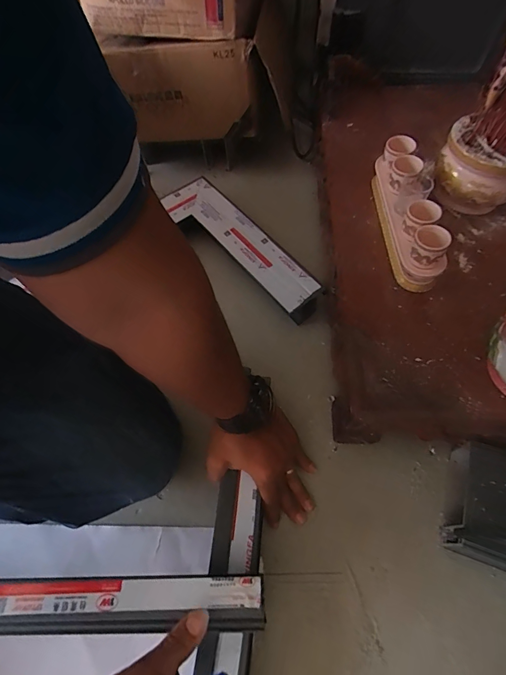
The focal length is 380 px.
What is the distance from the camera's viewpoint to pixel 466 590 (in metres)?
0.44

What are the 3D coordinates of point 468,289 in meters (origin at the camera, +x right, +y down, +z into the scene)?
(0.289, -0.064, 0.506)

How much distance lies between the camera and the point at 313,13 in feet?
2.42

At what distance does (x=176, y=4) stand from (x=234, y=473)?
2.200 ft

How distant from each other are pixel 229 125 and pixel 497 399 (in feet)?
2.09

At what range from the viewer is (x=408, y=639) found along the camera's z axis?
16.50 inches

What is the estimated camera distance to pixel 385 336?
47.7 centimetres

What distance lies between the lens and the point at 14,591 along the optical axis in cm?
36.4

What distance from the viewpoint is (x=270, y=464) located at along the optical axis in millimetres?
443

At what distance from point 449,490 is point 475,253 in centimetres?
33.0

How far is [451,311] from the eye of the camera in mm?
485

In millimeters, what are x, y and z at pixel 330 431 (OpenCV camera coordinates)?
(110, 133, 536)

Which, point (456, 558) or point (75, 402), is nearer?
point (75, 402)

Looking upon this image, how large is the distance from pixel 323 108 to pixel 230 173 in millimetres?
234

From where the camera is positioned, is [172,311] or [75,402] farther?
[75,402]

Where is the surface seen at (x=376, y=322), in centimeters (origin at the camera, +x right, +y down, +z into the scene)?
(16.2, -2.0, 49.3)

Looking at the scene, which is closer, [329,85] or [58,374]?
[58,374]

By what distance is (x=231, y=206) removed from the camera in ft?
2.28

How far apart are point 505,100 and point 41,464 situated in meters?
0.69

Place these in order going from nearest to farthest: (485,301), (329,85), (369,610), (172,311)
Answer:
(172,311), (369,610), (485,301), (329,85)

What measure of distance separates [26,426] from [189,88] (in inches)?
24.34

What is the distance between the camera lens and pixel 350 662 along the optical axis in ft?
1.34

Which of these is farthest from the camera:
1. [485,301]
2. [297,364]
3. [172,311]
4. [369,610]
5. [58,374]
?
[297,364]
